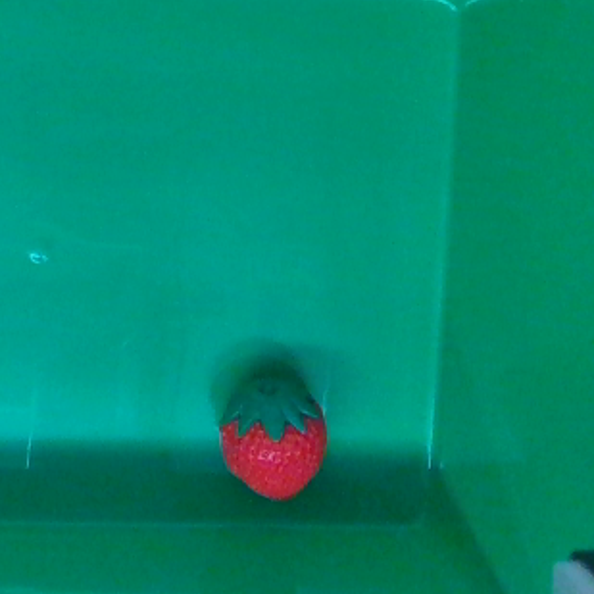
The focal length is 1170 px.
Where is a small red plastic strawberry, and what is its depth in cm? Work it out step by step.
Pixel: (273, 429)
Edges: (273, 375), (273, 498)
Size in the image = 498 − 375 = 123 px
True size ≈ 2.9 cm
Depth = focal length × true size ÷ size in the image = 1170 × 2.9 ÷ 123 = 27.6 cm
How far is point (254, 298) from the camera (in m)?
0.290
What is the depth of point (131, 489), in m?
0.294
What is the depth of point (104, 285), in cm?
28.8
